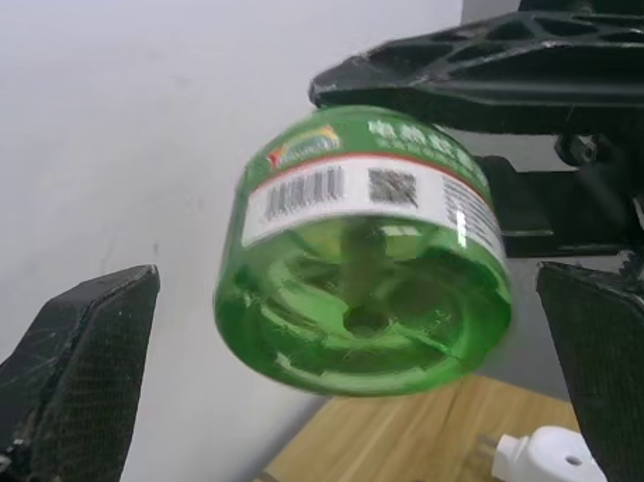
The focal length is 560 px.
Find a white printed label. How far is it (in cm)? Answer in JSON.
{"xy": [349, 186], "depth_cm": 8.5}
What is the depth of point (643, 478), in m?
0.069
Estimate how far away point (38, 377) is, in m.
0.064
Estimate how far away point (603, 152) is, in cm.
12.9
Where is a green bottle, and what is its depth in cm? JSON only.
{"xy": [364, 285], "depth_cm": 9.2}
